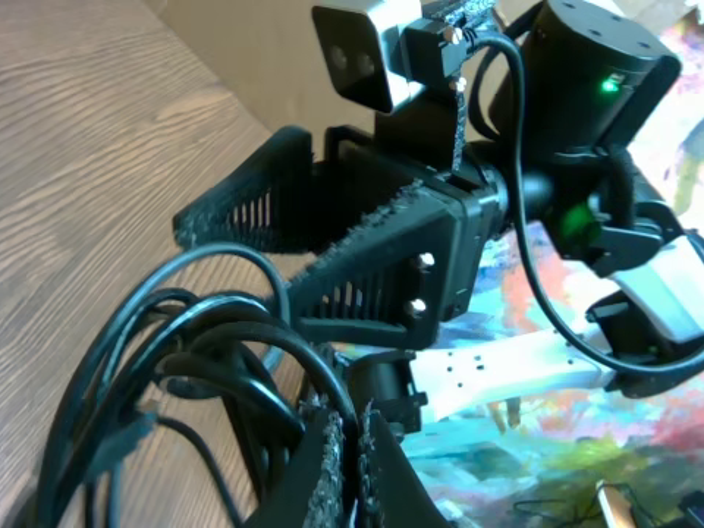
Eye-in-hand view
depth reading for the spot at (305, 88):
34.6 inches
the spot at (575, 380) to the spot at (355, 310) depth separation:
11.1 inches
nearer of the spot at (172, 140) and the spot at (82, 342):
the spot at (82, 342)
shallower of the spot at (407, 339) and the spot at (644, 35):
the spot at (407, 339)
